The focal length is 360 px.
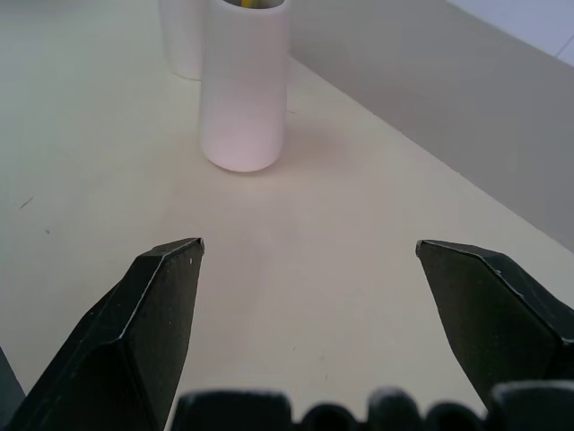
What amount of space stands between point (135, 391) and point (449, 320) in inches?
2.84

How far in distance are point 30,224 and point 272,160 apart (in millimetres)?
199

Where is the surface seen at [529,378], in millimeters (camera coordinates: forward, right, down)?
(63, 44, 29)

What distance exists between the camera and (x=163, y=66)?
41.6cm

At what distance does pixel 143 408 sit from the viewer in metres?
0.065

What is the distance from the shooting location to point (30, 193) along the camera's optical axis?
283mm

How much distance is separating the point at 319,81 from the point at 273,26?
0.241m

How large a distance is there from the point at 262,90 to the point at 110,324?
23.0 cm

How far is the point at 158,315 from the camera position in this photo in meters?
0.069

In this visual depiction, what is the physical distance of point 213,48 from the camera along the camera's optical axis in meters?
0.243

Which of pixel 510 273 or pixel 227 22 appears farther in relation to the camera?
pixel 227 22

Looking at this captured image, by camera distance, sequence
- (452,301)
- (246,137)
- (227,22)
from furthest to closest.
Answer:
(246,137)
(227,22)
(452,301)

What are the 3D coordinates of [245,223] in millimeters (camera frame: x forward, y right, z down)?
(305, -32, 7)

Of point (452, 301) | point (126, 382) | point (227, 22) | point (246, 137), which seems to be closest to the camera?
point (126, 382)

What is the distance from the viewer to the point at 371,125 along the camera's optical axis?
1.384 ft

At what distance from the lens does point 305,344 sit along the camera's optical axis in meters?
0.252

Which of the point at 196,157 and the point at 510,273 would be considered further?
the point at 196,157

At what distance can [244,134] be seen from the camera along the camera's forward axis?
286mm

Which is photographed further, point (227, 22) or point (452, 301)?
point (227, 22)

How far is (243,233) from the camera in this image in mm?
298

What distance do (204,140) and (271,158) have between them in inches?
2.39

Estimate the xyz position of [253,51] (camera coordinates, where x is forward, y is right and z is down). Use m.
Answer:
(0.237, -0.020, -0.110)

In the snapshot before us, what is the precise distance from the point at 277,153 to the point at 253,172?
3.4cm
